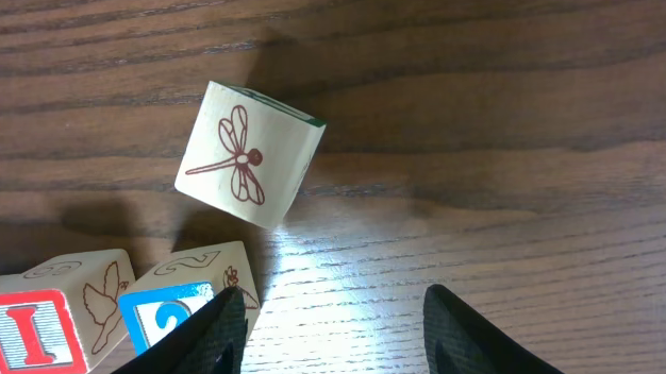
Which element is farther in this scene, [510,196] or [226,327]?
[510,196]

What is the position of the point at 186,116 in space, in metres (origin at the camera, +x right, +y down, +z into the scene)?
(-0.049, -0.024, 0.115)

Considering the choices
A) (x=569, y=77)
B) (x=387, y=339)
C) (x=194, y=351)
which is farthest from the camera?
(x=387, y=339)

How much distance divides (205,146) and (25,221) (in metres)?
0.095

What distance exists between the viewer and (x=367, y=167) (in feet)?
0.379

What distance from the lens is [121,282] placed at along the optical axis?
12.2cm

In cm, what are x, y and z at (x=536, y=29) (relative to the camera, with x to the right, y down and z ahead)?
(6.1, -4.8, 10.4)

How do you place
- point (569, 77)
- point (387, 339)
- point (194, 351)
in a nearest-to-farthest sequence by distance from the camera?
point (194, 351) < point (569, 77) < point (387, 339)

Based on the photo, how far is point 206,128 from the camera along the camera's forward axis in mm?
86

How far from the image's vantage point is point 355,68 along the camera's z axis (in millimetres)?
109

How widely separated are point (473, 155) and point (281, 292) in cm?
8.3

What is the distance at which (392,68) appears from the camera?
10.8cm

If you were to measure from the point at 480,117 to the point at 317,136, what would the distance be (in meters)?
0.055

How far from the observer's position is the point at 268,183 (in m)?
0.088

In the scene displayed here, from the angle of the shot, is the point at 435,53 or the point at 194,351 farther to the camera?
the point at 435,53

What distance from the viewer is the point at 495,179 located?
11.4 cm

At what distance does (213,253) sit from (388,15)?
3.74 inches

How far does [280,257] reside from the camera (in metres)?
0.124

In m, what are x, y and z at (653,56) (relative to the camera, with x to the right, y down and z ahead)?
(0.096, -0.039, 0.104)

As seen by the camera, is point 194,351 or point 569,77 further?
point 569,77

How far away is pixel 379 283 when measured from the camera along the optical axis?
125mm

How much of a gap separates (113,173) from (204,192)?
0.178 ft

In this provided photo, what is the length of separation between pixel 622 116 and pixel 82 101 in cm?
17.6
